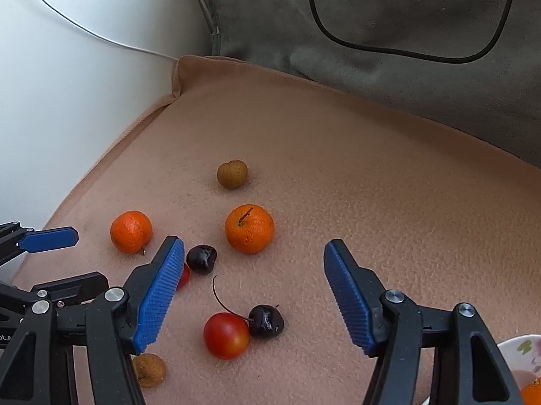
Suppose the lens is sharp at the distance of the brown fruit at (231, 173). Is the red fruit at (226, 332) blurry from being in front of the focus or behind the focus?
Answer:
in front of the focus
Would a camera move just long enough to touch the red fruit at (226, 332) be too short to touch the brown fruit at (231, 173)?
Answer:
yes
